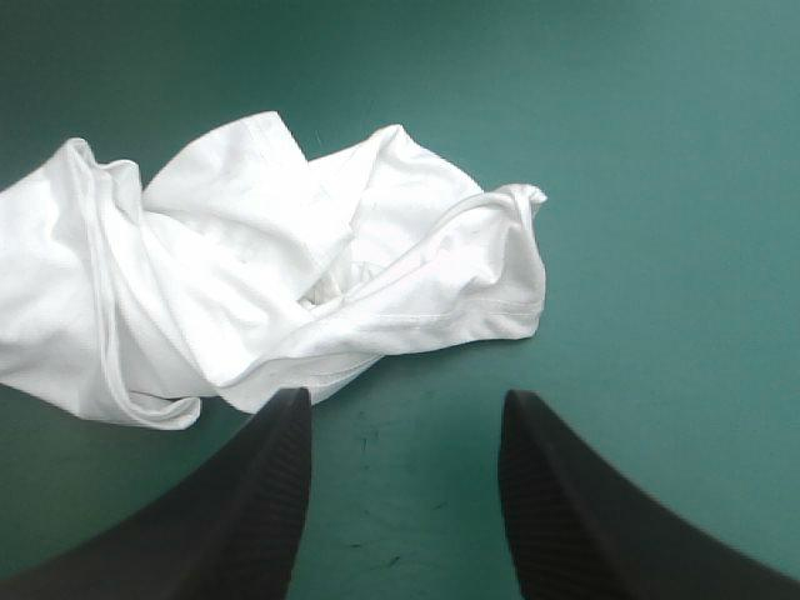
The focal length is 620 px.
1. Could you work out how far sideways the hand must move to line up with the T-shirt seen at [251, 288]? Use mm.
left: 68 mm
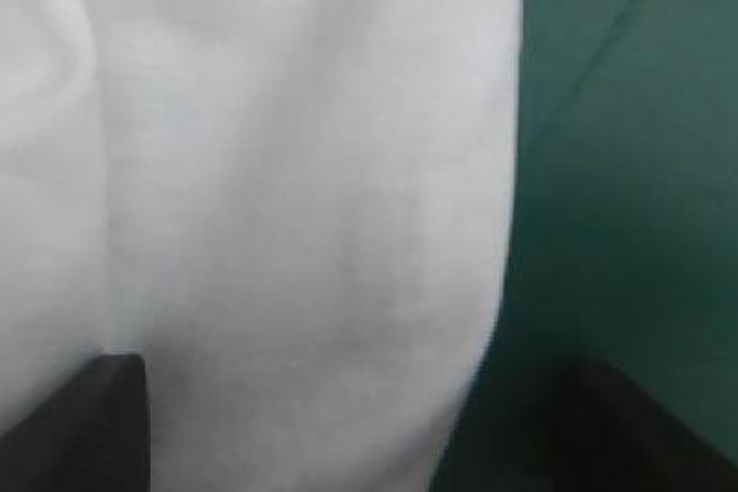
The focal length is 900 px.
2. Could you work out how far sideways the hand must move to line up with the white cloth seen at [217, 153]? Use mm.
left: 18 mm
